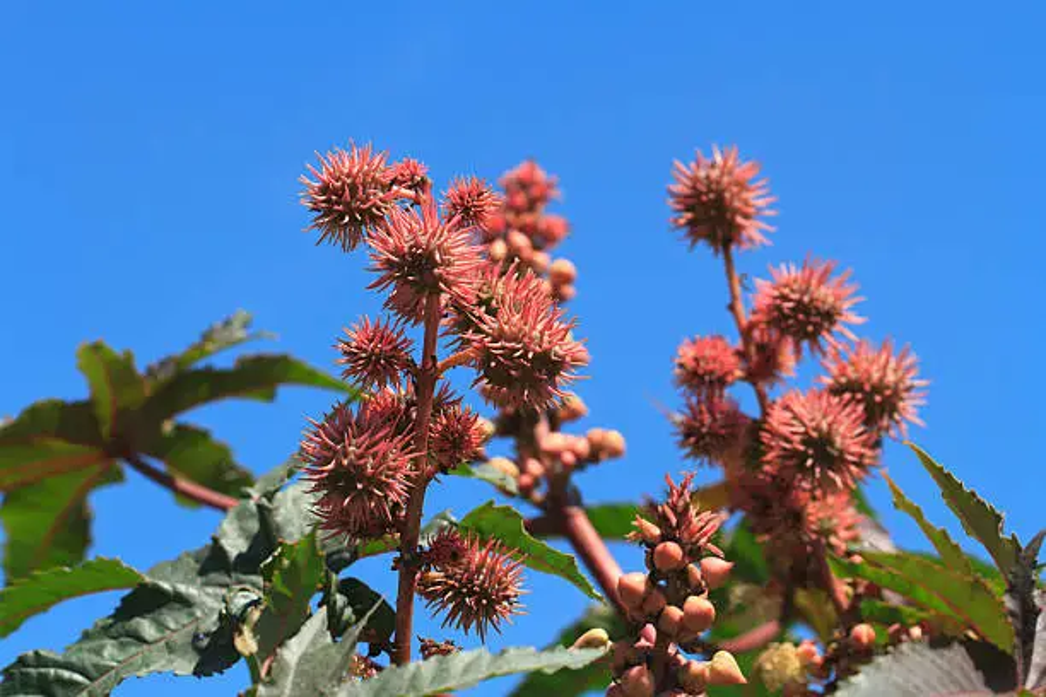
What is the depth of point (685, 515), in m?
0.692
